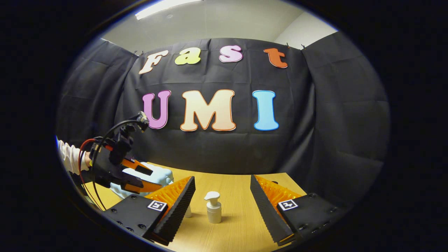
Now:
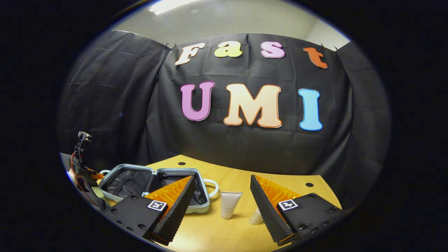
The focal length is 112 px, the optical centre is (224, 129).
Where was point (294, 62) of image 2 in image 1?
[251, 65]
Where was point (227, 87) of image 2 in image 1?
[183, 95]
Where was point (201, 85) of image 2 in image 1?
[159, 94]
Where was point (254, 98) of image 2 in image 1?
[208, 103]
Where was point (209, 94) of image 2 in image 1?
[166, 102]
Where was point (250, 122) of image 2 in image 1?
[204, 127]
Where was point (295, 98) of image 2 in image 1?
[249, 100]
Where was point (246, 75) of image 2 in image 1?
[202, 81]
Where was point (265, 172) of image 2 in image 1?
[228, 173]
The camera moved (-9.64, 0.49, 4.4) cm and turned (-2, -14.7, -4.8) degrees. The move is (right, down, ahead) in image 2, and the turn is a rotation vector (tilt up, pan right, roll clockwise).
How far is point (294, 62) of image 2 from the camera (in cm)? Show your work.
Match in image 1: (251, 65)
Lens distortion: too large to triangulate
Estimated depth ≈ 58.7 cm
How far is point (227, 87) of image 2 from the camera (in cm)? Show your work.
Match in image 1: (183, 95)
Lens distortion: too large to triangulate
Estimated depth ≈ 74.7 cm
